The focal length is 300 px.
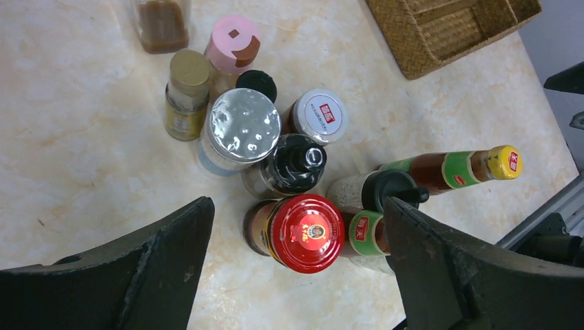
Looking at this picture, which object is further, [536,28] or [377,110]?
[536,28]

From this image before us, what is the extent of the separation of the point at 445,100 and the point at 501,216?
23.5cm

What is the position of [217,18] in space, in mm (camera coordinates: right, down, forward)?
(-105, -195, 392)

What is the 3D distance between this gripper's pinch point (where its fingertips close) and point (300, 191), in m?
0.14

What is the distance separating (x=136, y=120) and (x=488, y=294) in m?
0.36

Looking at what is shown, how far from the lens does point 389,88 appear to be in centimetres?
48.3

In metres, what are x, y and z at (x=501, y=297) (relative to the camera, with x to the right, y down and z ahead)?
(0.044, 0.028, 0.063)

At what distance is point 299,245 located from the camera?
24.2 centimetres

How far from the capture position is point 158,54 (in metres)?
0.36

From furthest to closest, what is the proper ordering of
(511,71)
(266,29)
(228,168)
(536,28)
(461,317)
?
(536,28), (511,71), (266,29), (228,168), (461,317)

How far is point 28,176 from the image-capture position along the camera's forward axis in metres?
0.29

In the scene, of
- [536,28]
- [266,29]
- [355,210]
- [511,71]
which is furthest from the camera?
[536,28]

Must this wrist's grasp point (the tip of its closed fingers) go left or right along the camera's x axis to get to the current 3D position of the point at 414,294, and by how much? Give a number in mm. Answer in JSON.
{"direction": "right", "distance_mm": 44}

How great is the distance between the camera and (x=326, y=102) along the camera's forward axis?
32.1cm

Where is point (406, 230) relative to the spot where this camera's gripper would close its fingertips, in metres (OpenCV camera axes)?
(0.044, 0.007, -0.031)

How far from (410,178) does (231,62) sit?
0.739 ft

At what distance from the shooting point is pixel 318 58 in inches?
17.37

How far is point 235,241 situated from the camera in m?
0.36

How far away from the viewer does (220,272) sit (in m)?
0.34

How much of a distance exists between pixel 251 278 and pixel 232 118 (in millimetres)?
217

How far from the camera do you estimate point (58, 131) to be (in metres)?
0.31

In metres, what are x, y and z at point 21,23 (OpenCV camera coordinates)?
(-0.288, -0.149, 0.310)

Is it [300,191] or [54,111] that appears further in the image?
[54,111]

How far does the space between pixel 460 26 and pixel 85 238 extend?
693 mm

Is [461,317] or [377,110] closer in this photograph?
[461,317]

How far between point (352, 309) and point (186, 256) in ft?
1.14

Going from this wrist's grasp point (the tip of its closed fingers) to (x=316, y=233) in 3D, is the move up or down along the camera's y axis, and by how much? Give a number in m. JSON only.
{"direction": "down", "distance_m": 0.038}
